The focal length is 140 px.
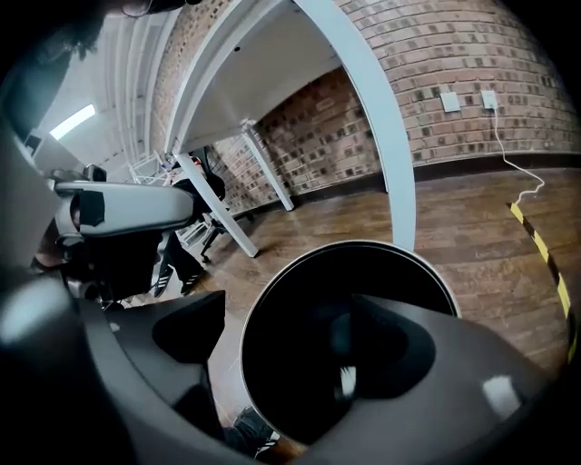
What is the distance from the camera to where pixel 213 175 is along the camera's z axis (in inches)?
43.54

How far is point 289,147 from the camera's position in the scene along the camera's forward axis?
782mm

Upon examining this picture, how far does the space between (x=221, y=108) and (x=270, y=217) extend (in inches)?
32.51

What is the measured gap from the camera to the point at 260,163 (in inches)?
33.12

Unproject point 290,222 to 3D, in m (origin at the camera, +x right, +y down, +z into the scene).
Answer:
(0.011, -0.050, 0.875)

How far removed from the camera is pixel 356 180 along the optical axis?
0.703 metres

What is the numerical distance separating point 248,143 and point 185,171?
44.4 cm

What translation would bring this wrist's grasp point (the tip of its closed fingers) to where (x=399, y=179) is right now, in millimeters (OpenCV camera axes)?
(204, -143, 91)

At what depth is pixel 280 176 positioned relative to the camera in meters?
0.962

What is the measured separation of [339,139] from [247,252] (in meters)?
0.797

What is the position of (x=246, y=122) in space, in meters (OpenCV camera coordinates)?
(-0.254, -0.640, 0.673)

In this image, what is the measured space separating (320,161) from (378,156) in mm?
316

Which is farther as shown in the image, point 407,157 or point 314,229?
point 314,229

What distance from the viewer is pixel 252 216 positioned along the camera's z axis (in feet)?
4.510

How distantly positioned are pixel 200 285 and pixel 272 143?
106.9 centimetres

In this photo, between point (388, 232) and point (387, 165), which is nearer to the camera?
point (387, 165)

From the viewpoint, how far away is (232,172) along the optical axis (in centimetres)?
117.1

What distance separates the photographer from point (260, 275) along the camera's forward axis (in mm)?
600

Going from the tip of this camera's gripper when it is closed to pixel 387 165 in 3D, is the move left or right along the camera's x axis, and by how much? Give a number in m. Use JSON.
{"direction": "right", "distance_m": 0.183}

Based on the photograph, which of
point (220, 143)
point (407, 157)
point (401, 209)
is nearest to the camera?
point (407, 157)

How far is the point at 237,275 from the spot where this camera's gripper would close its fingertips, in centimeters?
66.9

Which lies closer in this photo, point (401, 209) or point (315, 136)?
point (401, 209)

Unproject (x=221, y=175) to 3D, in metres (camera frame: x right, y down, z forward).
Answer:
(-0.709, -0.563, 1.288)

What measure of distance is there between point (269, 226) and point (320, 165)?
1.759ft

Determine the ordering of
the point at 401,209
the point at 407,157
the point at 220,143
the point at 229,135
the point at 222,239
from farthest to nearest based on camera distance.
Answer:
the point at 222,239 → the point at 220,143 → the point at 229,135 → the point at 401,209 → the point at 407,157

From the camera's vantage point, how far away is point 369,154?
590 mm

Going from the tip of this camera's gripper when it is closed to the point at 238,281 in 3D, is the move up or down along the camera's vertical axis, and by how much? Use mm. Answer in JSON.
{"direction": "down", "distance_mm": 207}
